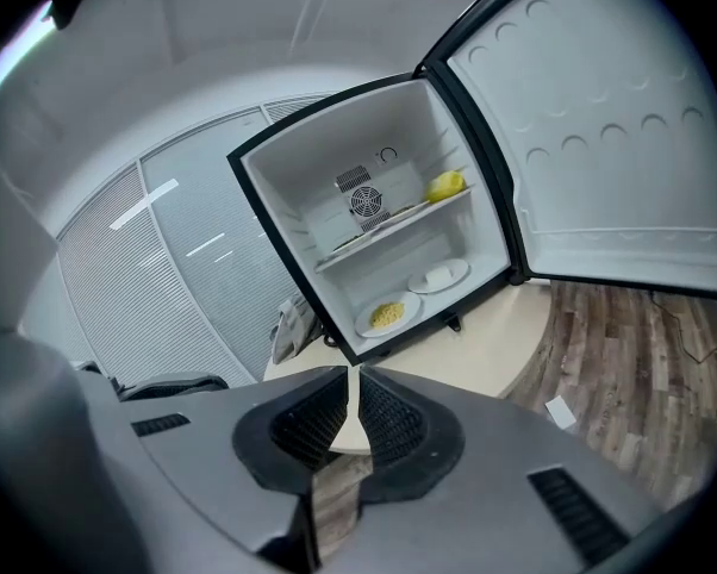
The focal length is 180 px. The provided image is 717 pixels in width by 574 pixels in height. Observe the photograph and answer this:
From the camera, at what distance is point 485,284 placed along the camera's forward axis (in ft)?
1.067

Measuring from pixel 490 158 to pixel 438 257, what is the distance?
1.030ft

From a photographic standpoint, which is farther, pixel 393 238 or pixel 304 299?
pixel 304 299

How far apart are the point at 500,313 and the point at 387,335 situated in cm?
22.3

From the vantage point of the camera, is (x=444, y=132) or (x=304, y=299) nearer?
(x=444, y=132)

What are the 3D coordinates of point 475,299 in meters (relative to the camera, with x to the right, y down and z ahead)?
(0.241, 0.027, 0.334)

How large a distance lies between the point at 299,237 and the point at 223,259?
1.044m

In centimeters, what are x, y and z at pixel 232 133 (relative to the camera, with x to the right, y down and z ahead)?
(-101.3, -123.5, 98.5)

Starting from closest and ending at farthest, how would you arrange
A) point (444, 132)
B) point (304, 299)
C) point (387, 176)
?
point (444, 132) → point (387, 176) → point (304, 299)

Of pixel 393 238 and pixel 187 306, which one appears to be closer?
pixel 393 238

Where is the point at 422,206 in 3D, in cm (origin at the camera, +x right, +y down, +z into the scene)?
(13.4, -16.7, 34.5)

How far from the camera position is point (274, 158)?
27.0 centimetres

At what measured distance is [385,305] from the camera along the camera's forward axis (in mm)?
416

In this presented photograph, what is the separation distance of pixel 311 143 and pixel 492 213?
1.252 ft

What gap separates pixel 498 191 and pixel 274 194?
0.416 meters

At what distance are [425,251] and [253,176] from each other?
1.515 ft

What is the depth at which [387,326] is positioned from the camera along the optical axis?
347 mm

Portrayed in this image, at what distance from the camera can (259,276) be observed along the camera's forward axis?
43.88 inches

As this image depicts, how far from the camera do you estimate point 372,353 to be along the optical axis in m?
0.341

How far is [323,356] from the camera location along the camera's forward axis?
0.483m

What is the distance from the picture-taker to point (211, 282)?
994 millimetres

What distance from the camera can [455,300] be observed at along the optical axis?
32.9 centimetres

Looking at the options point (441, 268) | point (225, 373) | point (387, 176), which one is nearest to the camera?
point (441, 268)
